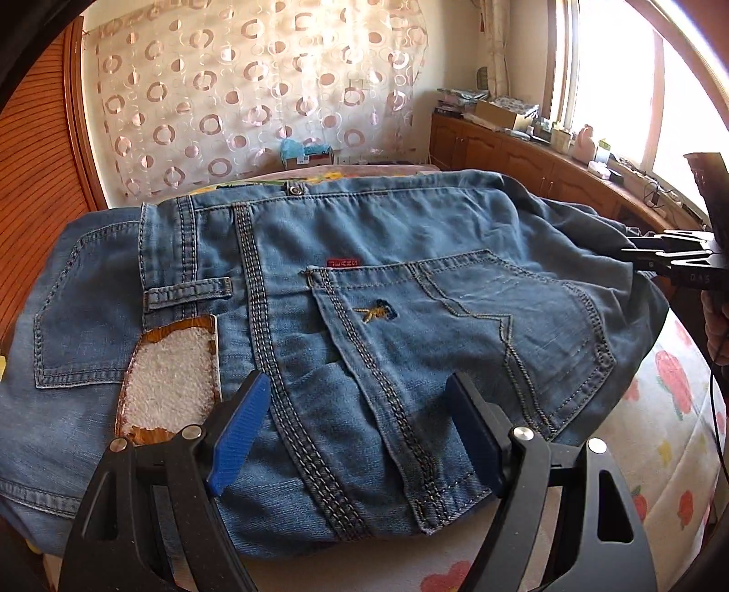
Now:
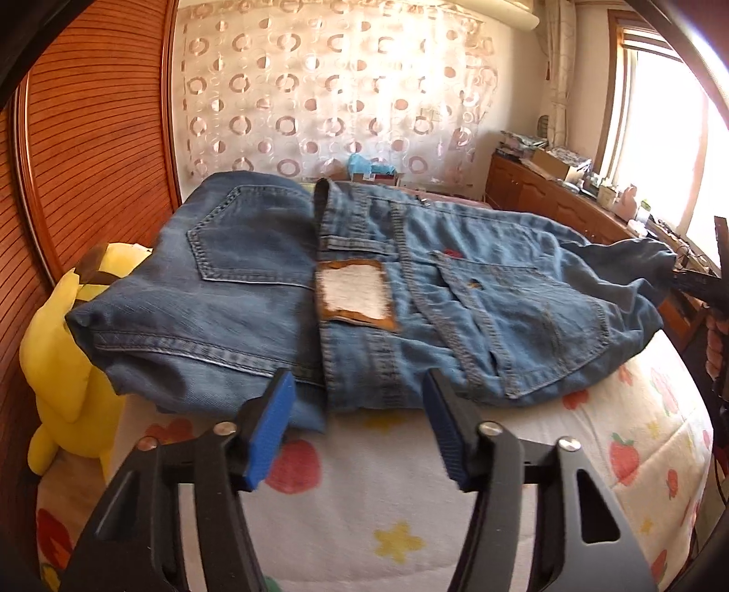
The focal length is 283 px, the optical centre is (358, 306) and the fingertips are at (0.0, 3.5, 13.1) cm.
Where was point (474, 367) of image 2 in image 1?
[350, 505]
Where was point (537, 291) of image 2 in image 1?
[490, 294]
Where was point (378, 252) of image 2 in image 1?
[214, 297]
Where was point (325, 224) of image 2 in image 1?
[143, 273]
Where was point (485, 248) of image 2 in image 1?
[402, 238]
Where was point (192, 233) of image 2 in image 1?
[38, 317]
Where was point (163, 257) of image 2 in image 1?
[13, 361]
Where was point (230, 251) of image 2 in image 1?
[63, 338]
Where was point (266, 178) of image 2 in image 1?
[112, 216]
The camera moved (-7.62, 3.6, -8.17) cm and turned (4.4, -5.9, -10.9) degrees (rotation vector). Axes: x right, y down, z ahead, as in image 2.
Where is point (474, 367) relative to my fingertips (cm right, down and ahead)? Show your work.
Match in image 1: (350, 505)
Lens distortion: too large to triangulate
Estimated depth ≈ 15.4 cm
Right of the camera ≈ 6.9 cm
Down from the camera ≈ 3.6 cm
From the fingertips = (right, down, depth) - fingertips = (6.9, 3.6, 15.4) - (0.0, 3.5, 13.1) = (6.9, 0.1, 2.3) cm
If I closed now, would that point be between the fingertips? no
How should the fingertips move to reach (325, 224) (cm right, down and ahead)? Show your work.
Match in image 1: (143, 273)
Lens distortion: too large to triangulate
Estimated depth ≈ 22.0 cm
Right of the camera ≈ -2.6 cm
Down from the camera ≈ -6.6 cm
From the fingertips = (right, down, depth) - fingertips = (-2.6, -6.6, 22.0) - (0.0, 3.5, 13.1) = (-2.6, -10.1, 8.9) cm
If I closed now, would that point be between the fingertips? no
